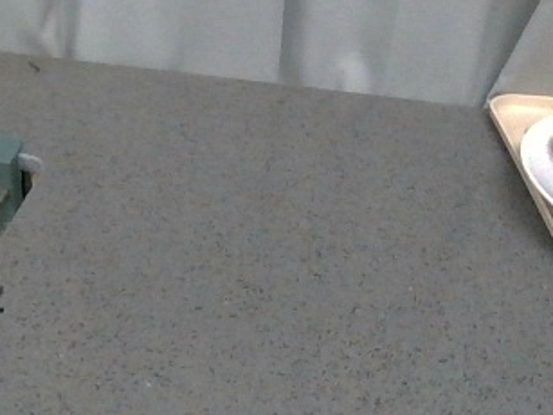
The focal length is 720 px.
What's the range from the camera to point (116,65) in centimeters? Leave out the unit. 70.7
What's the range from the camera to point (190,208) in centimeters? Leave out the unit. 52.7
What's the range from the camera to point (226,336) in centimeters? Leave out the unit. 42.6
What's the range from the camera to point (263,172) in centimeters? Leave out the unit. 57.8
What's the range from the camera to point (335,105) in centimeters? Leave out the unit. 68.7
What's the range from the camera to point (197,246) in centimeters? Leave out the unit. 49.2
